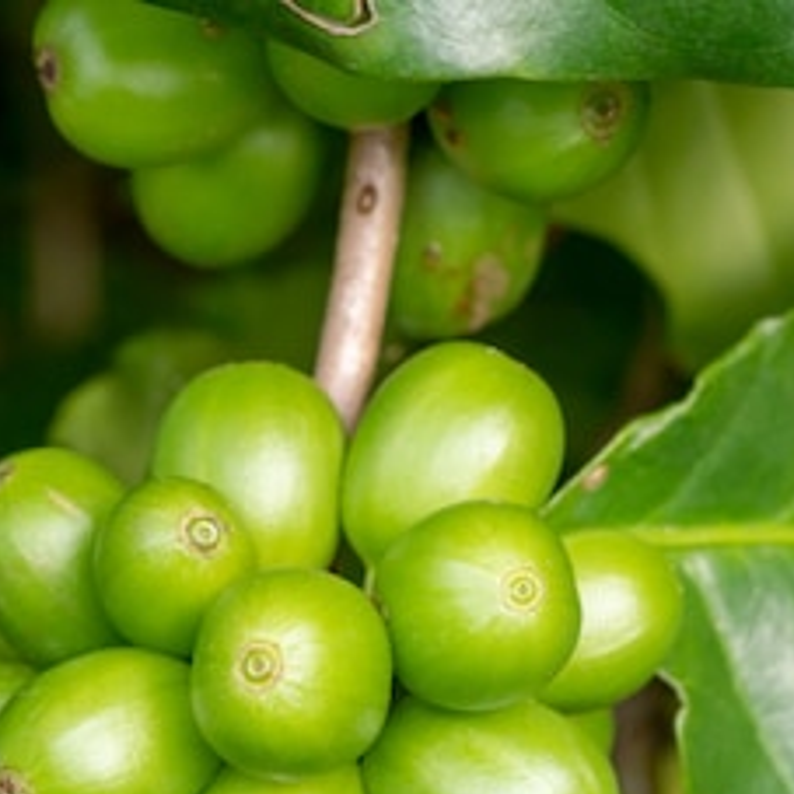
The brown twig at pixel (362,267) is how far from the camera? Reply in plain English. The brown twig at pixel (362,267) lies at roughly 0.230 m from the camera.
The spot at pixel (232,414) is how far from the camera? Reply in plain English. The spot at pixel (232,414) lies at roughly 0.221 m from the camera.
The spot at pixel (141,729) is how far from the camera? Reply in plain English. The spot at pixel (141,729) lies at roughly 0.213 m from the camera.
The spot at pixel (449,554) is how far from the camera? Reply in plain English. The spot at pixel (449,554) lies at roughly 0.212 m from the camera.
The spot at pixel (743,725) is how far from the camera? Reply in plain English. The spot at pixel (743,725) lies at roughly 0.239 m from the camera.
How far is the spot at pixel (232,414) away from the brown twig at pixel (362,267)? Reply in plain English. The real-world distance between the spot at pixel (232,414) and the brown twig at pixel (362,267) is approximately 0.015 m.
